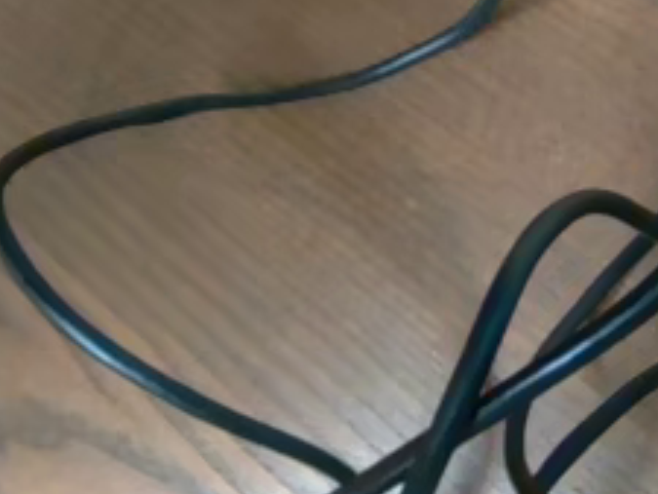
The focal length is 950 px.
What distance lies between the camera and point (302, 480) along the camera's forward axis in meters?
0.261

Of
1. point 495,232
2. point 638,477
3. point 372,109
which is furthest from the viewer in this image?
point 372,109

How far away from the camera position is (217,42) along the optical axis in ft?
0.985

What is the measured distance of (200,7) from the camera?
305 millimetres

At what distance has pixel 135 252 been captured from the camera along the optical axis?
0.294 m

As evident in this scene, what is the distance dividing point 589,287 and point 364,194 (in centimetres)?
7.0

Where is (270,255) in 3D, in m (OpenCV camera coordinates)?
(-0.016, 0.003, 0.279)

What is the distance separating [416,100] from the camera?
27.4cm

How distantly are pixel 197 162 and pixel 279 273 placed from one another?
4.5 centimetres

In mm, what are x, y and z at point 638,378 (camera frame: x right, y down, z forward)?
(80, 34, 235)

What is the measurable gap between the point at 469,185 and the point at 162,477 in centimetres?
12.1

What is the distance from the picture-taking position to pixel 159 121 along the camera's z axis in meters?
0.301

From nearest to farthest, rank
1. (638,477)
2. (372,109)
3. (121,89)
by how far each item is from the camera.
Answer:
(638,477) < (372,109) < (121,89)

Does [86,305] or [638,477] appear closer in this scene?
[638,477]

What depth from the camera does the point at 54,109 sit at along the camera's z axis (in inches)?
12.41

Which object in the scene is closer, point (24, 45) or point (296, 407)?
point (296, 407)

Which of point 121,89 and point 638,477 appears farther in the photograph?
point 121,89

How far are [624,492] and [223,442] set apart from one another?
0.367 feet

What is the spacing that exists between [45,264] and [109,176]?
34 mm

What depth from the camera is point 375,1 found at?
0.935 ft

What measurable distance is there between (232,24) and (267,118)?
34 mm

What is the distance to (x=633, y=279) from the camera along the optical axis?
242 millimetres

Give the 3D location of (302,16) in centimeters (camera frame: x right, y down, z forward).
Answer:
(-0.7, -6.9, 29.2)
